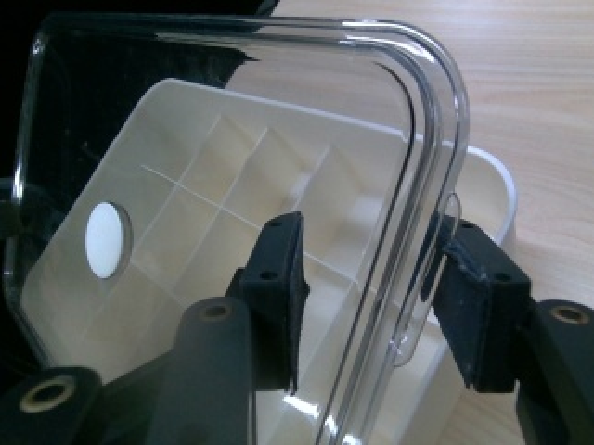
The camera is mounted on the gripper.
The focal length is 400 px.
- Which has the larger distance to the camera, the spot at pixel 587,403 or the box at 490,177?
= box at 490,177
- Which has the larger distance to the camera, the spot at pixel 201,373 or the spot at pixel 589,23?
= spot at pixel 589,23
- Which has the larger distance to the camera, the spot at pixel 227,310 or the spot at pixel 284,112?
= spot at pixel 284,112
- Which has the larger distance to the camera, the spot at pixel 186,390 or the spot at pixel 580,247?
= spot at pixel 580,247
